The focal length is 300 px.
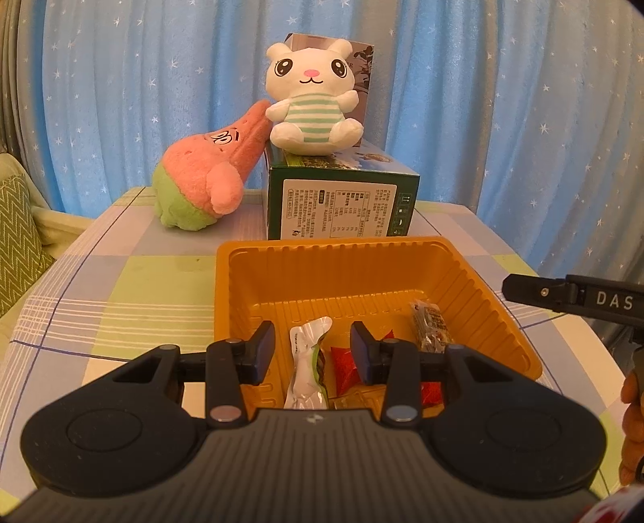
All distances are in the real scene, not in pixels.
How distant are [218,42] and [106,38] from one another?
1.343 feet

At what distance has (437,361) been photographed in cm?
8.8

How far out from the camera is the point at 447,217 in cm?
60.0

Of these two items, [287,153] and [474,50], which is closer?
[287,153]

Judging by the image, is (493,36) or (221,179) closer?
(221,179)

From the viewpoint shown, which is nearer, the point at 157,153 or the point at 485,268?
the point at 485,268

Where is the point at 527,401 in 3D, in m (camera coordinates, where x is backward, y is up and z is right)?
(-0.054, -0.036, 0.053)

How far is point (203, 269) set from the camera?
0.368 m

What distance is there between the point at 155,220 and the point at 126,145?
19.74 inches

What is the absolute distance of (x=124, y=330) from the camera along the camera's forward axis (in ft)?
0.874

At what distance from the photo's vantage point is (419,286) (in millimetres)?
366

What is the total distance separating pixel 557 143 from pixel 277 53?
717 millimetres

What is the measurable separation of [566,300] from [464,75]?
64.5 centimetres

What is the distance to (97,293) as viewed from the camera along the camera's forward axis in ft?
0.979

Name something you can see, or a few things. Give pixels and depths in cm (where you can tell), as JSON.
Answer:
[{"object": "pink-and-green plush", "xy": [205, 185], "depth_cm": 39.2}, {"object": "white rabbit plush", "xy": [312, 101], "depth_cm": 34.7}, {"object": "green box", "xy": [342, 201], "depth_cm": 38.5}, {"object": "white-and-green wrapped snack", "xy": [308, 362], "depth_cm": 24.0}, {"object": "dark clear-wrapped snack", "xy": [429, 326]}, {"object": "orange plastic tray", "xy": [354, 262], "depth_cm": 33.0}]

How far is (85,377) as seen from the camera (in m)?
0.208

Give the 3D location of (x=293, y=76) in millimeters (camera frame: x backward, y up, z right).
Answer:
(-339, 230, -27)

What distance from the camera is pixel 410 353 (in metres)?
0.090
